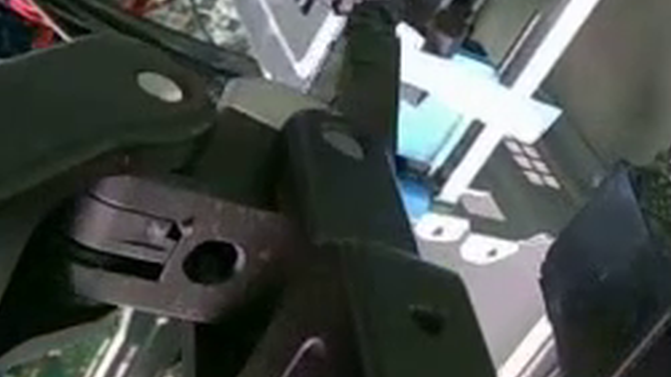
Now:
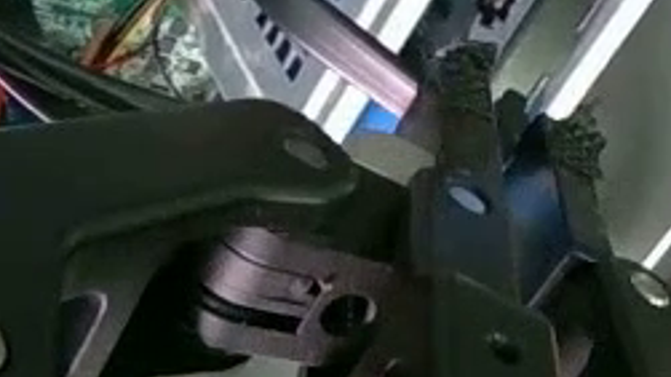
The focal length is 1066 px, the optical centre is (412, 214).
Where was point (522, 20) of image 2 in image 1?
out of view
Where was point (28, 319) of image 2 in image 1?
on the gripper
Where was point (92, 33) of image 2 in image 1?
out of view
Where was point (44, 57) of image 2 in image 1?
out of view
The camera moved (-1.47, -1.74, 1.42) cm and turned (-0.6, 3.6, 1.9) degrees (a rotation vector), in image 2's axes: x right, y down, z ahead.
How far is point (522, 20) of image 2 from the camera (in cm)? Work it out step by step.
Same point in image 1: out of view, so can't triangulate
Estimated depth ≈ 19.1 cm
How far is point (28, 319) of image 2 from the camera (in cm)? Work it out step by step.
Same point in image 1: it moves with the camera, so can't triangulate
Estimated depth ≈ 7.5 cm
